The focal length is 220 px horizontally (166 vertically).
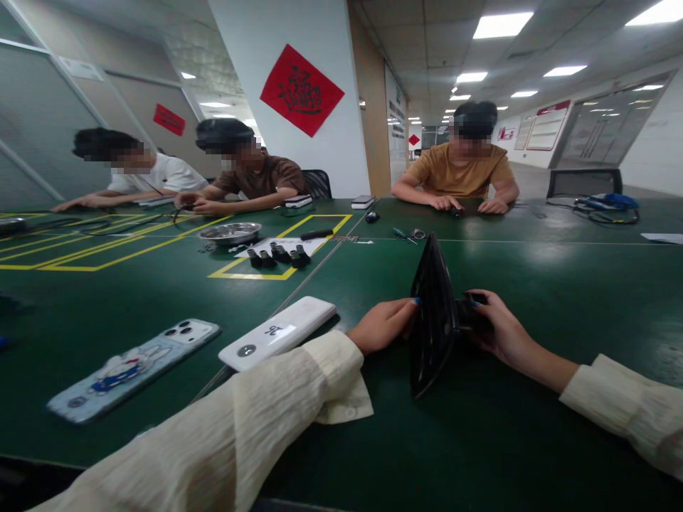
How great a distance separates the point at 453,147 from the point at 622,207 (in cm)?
83.2

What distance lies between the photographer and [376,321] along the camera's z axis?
0.281 meters

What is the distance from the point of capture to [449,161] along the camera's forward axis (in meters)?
1.067

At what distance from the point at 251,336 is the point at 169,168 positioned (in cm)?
207.2

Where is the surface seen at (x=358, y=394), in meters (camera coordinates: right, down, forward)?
(0.020, 0.207, 0.254)

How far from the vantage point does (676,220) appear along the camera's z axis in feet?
1.793

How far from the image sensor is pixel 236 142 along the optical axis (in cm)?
116.9

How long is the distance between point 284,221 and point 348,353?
0.848 metres

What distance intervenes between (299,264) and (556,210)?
106.4 centimetres

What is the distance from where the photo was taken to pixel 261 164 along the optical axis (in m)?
1.354

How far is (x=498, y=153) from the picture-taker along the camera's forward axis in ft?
3.198

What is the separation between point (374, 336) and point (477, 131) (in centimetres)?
111.3

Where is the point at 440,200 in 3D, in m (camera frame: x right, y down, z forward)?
(0.409, -0.310, 0.849)

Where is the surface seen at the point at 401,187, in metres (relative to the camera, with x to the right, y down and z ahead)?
(0.299, -0.454, 1.066)

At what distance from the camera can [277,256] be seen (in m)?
0.630

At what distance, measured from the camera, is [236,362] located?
31.1cm

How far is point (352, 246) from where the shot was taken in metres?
0.668

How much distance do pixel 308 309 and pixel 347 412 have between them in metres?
0.178
